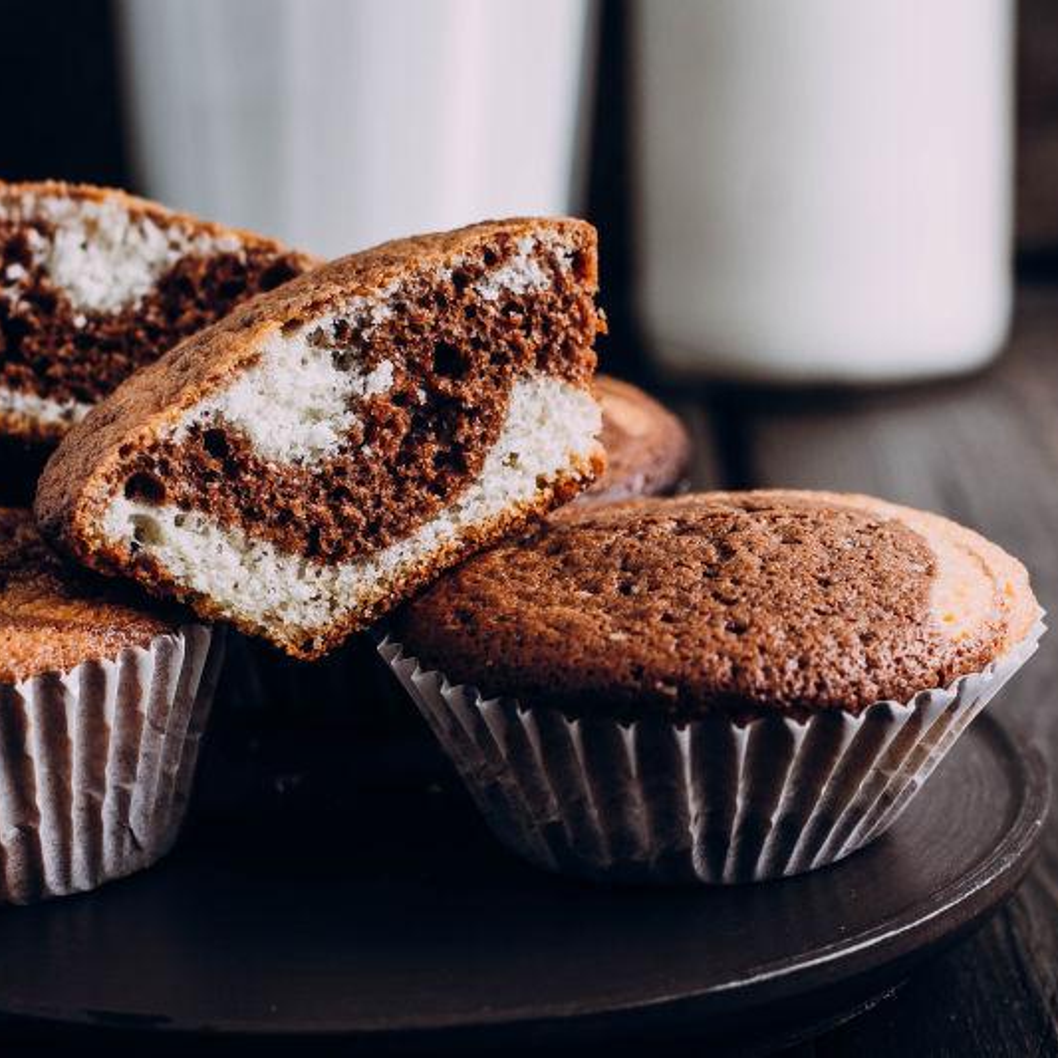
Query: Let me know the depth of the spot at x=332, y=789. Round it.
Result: 33 cm.
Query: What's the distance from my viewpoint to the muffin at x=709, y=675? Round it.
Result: Roughly 30 cm from the viewpoint.
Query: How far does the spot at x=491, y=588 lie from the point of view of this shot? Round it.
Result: Estimated at 32 cm.
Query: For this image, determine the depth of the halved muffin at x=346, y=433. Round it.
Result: Roughly 32 cm.
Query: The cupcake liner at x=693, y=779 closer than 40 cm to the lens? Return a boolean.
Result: True
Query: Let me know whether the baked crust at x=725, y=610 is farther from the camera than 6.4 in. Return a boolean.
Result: True
